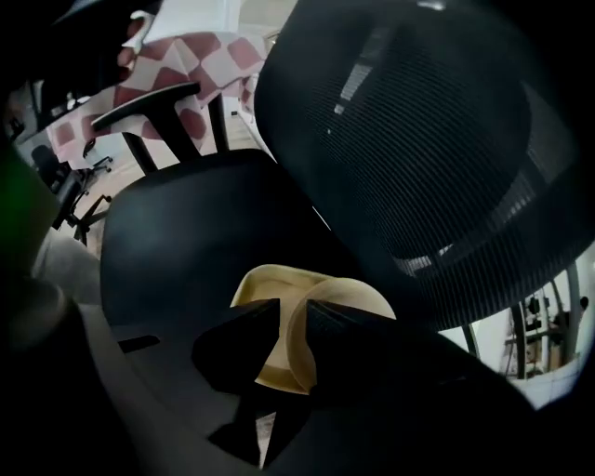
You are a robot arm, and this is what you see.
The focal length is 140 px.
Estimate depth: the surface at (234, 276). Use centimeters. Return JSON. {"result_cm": 20.6}
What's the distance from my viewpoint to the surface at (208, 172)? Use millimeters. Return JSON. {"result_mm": 263}
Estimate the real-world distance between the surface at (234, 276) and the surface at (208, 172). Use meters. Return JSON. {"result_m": 0.227}
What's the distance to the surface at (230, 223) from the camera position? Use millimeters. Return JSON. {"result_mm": 234}
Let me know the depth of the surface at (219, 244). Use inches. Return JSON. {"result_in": 8.6}
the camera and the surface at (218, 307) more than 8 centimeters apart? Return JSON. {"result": true}
